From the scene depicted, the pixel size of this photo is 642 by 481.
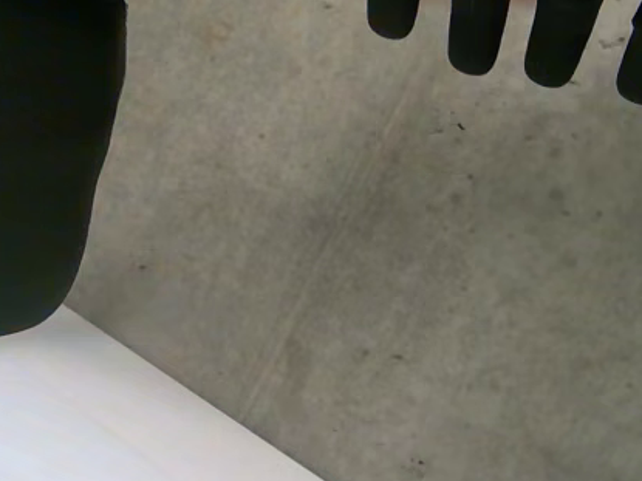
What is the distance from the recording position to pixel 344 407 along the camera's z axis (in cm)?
69.0

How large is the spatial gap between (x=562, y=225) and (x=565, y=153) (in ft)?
0.246

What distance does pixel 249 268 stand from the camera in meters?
0.744

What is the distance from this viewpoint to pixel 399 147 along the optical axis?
68.8cm

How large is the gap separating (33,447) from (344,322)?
33.2 centimetres

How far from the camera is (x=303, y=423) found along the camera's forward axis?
70.6cm

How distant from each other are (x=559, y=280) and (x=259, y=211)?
35.4 cm

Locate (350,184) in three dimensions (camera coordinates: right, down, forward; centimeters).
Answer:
(3.5, -6.4, 70.7)

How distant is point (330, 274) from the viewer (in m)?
0.708

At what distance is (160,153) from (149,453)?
38.6 cm

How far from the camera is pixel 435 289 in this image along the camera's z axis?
66.3 cm

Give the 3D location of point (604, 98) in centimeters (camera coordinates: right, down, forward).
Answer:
(29.3, -14.8, 61.5)

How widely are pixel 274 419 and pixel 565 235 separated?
39.1cm

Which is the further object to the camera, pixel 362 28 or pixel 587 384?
pixel 362 28

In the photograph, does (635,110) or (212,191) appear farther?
(212,191)

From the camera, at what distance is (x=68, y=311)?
82.0 cm

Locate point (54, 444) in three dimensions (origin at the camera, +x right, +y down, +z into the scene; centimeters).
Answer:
(-22.3, 17.2, 52.1)

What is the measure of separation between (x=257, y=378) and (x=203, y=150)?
11.34 inches

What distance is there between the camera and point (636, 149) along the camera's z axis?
0.599 meters

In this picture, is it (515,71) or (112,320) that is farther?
(112,320)

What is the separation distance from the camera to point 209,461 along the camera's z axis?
2.001 ft
